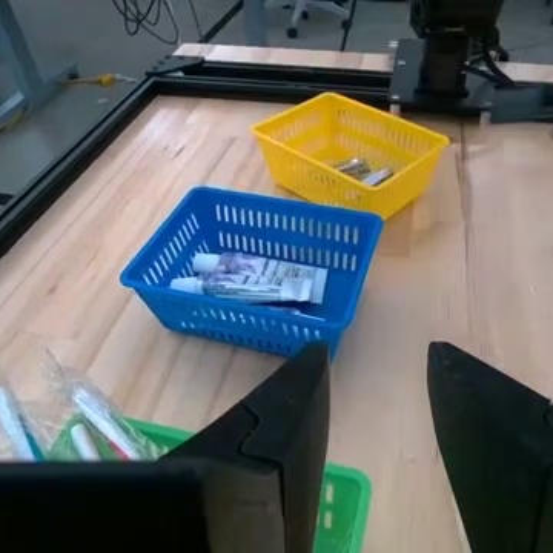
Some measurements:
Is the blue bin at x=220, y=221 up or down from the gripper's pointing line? Shift down.
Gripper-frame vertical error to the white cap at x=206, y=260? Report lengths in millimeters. It's 60 millimeters down in the gripper's frame.
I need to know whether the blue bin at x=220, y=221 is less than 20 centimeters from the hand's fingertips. no
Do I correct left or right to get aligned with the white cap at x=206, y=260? Left for the white cap at x=206, y=260.
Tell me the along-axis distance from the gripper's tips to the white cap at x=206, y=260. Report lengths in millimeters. 266 millimeters from the fingertips.
